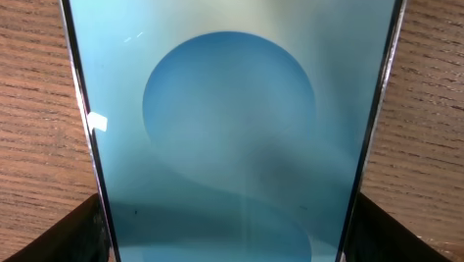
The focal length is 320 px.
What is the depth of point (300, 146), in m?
0.075
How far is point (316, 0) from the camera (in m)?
0.061
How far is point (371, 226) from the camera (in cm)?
7.6
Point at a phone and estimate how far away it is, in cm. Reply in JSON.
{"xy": [232, 15], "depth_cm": 6.2}
